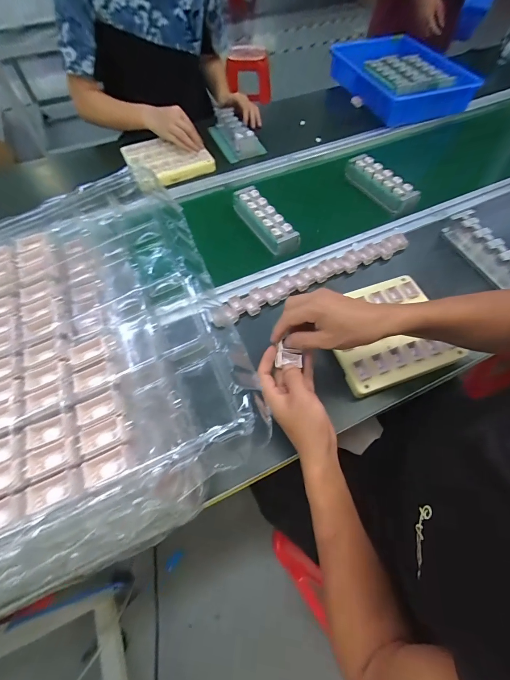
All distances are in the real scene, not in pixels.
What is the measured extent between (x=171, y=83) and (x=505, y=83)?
1.092 m

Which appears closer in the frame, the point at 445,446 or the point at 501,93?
the point at 445,446

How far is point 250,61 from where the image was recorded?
1972 mm

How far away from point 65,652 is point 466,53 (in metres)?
2.417

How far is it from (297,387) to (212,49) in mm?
1173

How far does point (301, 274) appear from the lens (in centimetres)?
58.9

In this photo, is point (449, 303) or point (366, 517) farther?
point (366, 517)

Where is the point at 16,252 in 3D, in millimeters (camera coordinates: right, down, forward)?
(-275, -101, 359)

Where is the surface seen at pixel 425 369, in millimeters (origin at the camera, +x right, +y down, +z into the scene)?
(271, 47, 473)

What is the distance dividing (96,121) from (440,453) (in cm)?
111.5

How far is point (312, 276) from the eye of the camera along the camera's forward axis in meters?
0.587

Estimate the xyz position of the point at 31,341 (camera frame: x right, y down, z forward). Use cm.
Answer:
(-21.7, 0.2, 30.1)

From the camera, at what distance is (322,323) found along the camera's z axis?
0.373 metres

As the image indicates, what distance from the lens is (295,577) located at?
0.814 metres

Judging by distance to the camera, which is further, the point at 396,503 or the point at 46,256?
the point at 396,503

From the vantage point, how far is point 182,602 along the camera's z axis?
892 mm

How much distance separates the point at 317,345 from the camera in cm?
38.9

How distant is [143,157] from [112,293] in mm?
600

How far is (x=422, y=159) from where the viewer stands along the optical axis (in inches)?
40.02

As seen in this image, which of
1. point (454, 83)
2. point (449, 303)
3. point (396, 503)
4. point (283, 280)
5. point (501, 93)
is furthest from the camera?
point (501, 93)

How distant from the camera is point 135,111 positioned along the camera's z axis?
763mm

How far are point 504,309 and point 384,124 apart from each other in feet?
2.667

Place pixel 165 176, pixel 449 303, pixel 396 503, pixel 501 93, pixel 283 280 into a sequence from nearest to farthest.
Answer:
pixel 449 303 < pixel 396 503 < pixel 283 280 < pixel 165 176 < pixel 501 93
